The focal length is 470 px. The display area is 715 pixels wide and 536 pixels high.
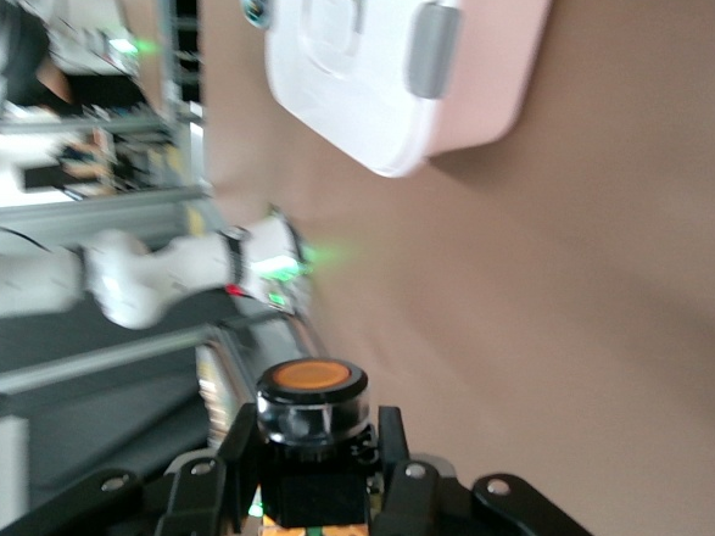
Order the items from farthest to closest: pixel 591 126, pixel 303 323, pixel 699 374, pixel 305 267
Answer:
1. pixel 303 323
2. pixel 305 267
3. pixel 591 126
4. pixel 699 374

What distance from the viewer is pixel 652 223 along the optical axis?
382 mm

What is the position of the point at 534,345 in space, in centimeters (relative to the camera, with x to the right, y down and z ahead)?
(19.2, 8.4, 51.3)

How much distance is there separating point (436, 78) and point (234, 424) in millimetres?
316

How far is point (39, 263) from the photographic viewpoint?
2.518 feet

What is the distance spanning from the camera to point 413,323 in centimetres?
70.0

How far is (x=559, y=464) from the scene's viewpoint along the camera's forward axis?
20.10 inches

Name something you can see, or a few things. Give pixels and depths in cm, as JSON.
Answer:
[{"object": "switch", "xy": [311, 414], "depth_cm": 12.8}]

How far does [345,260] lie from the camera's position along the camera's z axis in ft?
2.783

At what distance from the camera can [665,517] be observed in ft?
1.376

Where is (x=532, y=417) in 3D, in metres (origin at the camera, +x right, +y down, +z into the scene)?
(0.197, 0.168, 0.531)

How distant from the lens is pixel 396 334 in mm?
747

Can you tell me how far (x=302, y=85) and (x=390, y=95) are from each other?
0.171m

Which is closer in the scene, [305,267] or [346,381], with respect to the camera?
[346,381]

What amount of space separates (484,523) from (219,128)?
4.618ft

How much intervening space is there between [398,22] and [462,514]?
0.375 meters

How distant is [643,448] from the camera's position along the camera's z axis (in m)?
0.424

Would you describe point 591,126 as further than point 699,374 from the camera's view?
Yes
